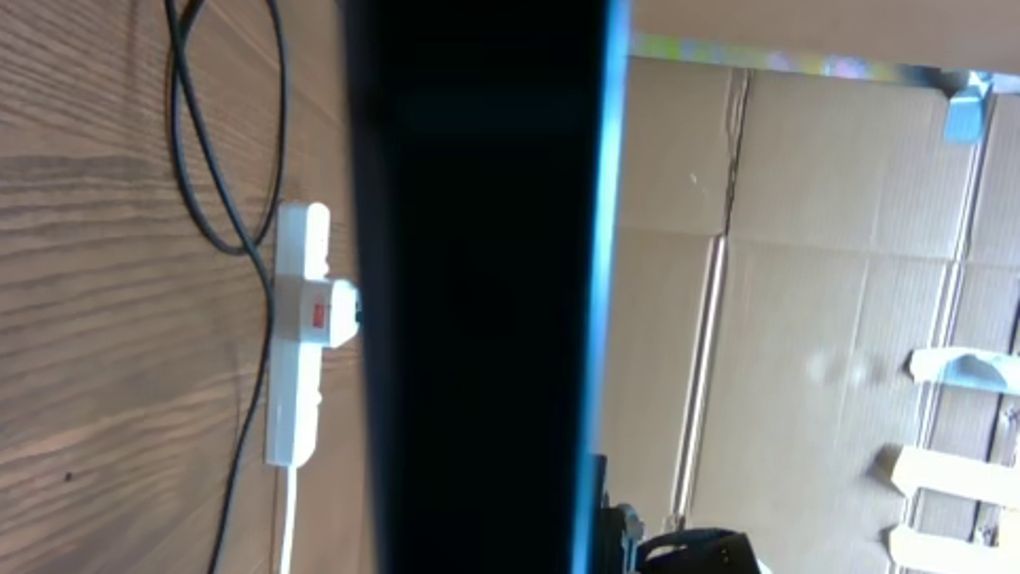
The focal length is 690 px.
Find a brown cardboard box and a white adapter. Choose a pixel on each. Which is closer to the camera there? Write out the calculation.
Brown cardboard box: pixel (970, 18), depth ≈ 66.2 cm
White adapter: pixel (316, 303), depth ≈ 50.4 cm
Compare the depths: 50.4 < 66.2
Closer to the camera: white adapter
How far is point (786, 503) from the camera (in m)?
0.93
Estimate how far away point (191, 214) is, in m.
0.38
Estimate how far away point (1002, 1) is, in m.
0.62
